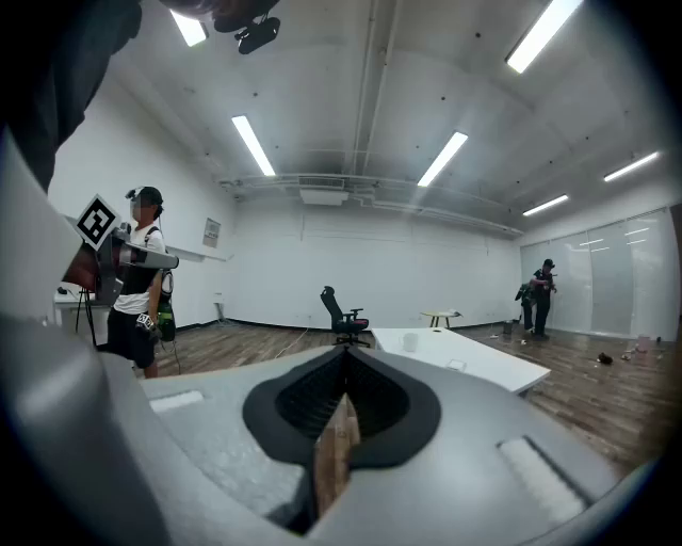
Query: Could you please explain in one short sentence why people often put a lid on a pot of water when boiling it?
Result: A lid traps heat, so the water boils sooner.
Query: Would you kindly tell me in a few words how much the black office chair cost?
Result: Sorry, the photo can't show that.
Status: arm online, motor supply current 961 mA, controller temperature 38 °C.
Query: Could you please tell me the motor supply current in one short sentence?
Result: The motor supply current is 961 mA.
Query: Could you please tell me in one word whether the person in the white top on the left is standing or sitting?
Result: Standing
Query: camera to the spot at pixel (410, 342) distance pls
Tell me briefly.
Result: It's roughly 0.72 m from the lens.
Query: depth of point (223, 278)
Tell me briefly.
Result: Estimated at 3.10 m.
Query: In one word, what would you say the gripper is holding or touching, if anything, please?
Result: Nothing
